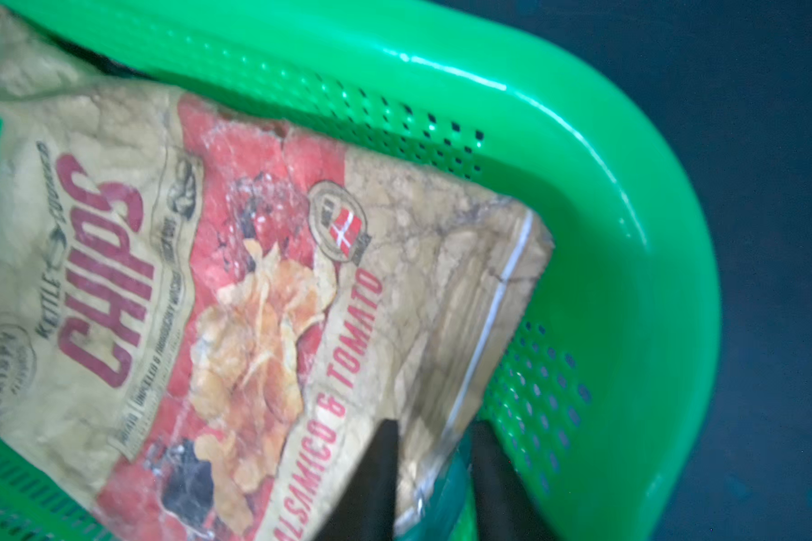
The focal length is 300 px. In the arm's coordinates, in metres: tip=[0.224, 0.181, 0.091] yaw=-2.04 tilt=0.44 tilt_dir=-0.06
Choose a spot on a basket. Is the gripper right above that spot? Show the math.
Basket: pixel (549, 109)
Going straight down, the gripper lands at: (433, 431)
Offset right in the image ≈ 0.030 m
Offset up in the image ≈ 0.087 m
Image right, in the arm's axes = (cos(yaw), sin(yaw)) = (cos(-2.04), sin(-2.04)) = (-0.452, -0.892)
Image up, in the arm's axes = (-sin(yaw), cos(yaw)) = (0.892, -0.452)
Move = offset right · image right + offset up · image up = 0.030 · (-0.452, -0.892) + 0.087 · (0.892, -0.452) = (0.064, -0.066) m
Goal = tip + move = (0.224, 0.181) + (0.064, -0.066) = (0.288, 0.115) m
Length of the move = √(0.064² + (-0.066)²) = 0.092 m
Lined up (within 0.02 m)? 0.092 ≥ 0.02, so no
